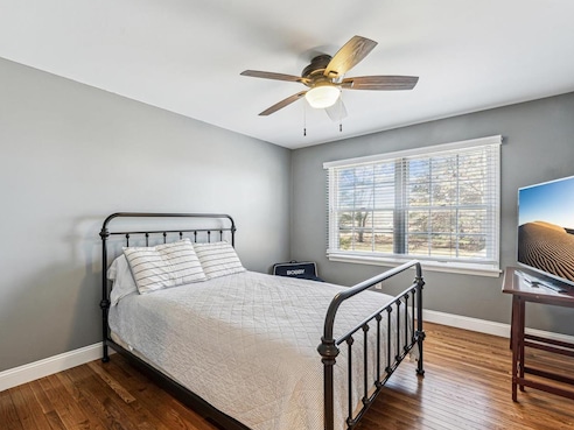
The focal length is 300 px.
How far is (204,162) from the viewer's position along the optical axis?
3.56 meters

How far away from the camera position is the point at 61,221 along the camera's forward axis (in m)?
2.31

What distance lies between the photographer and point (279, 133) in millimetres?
4080

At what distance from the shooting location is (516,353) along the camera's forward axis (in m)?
2.17

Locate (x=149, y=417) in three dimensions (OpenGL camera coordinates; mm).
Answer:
(-876, -1286, -1810)

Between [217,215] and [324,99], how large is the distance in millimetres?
2057

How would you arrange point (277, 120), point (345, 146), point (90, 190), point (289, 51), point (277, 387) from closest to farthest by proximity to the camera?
point (277, 387) < point (289, 51) < point (90, 190) < point (277, 120) < point (345, 146)

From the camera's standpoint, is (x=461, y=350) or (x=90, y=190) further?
(x=461, y=350)

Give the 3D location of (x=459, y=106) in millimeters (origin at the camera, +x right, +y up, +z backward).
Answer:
(1764, 1129, -3326)

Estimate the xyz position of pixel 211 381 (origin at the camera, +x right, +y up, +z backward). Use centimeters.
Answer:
(-42, -92, -161)

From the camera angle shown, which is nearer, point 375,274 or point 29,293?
point 29,293

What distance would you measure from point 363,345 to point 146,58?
2.40 metres

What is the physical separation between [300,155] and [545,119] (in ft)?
9.44

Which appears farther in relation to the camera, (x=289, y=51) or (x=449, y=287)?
(x=449, y=287)

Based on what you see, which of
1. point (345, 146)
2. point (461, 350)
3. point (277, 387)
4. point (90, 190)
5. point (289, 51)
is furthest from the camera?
point (345, 146)

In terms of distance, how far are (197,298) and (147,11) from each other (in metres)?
1.85

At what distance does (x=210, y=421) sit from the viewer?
1.82m

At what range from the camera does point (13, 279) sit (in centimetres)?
206

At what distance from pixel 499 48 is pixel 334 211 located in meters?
2.69

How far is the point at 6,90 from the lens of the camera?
2050 mm

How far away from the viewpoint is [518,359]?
232 cm

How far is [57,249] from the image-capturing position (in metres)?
2.29

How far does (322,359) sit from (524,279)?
2.07m
